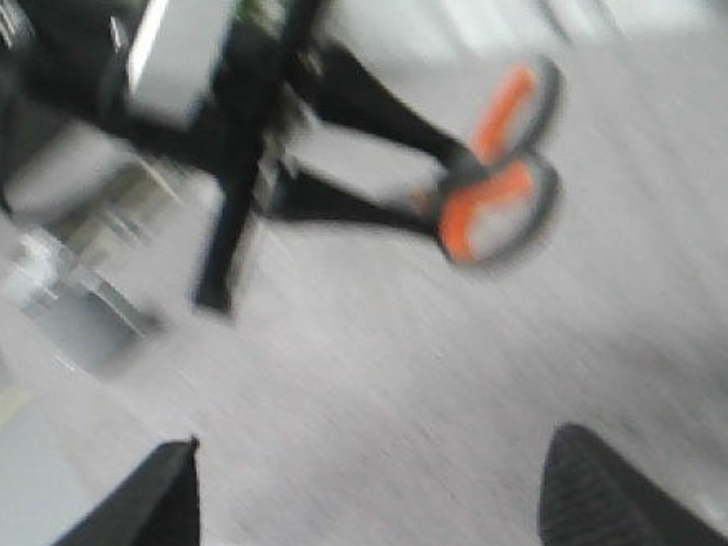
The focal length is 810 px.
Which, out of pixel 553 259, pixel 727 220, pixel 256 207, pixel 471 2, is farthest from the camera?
pixel 471 2

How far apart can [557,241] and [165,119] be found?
0.346 meters

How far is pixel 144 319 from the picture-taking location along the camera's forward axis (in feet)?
2.961

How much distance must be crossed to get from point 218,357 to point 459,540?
393 millimetres

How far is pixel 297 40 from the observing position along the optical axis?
329 mm

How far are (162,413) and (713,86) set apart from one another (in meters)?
0.548

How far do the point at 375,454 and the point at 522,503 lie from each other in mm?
126

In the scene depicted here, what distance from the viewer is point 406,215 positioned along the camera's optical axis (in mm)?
364

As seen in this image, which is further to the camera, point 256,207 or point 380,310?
point 380,310

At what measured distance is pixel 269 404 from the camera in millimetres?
655

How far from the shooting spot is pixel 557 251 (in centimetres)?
57.4

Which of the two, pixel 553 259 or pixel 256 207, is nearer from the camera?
pixel 256 207

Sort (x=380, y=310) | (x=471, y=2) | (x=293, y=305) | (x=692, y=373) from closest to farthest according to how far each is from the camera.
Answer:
(x=692, y=373) → (x=380, y=310) → (x=293, y=305) → (x=471, y=2)

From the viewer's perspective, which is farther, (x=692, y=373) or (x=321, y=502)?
(x=321, y=502)

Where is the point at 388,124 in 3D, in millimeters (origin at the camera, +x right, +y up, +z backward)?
(11, 64, -350)

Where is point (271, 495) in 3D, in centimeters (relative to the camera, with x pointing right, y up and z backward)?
(-6.4, -15.5, -56.4)

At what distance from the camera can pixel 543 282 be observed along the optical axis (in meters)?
0.555

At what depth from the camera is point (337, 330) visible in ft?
2.216

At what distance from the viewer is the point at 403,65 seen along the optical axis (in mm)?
1032

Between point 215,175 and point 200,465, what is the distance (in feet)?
1.237

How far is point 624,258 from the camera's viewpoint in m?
0.525

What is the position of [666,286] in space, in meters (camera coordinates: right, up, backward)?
(0.181, -0.008, -0.484)

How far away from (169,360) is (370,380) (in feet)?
1.039
